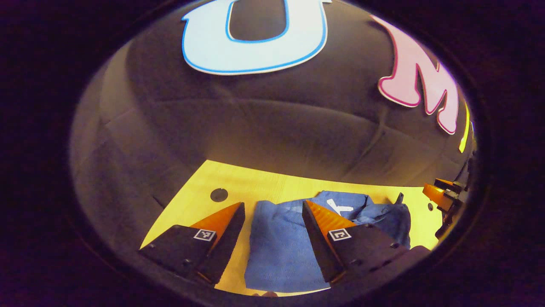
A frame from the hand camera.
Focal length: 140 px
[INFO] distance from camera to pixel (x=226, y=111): 274 mm
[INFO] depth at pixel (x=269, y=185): 435 mm
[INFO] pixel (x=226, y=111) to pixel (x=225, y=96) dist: 43 mm
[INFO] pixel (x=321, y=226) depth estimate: 93 mm
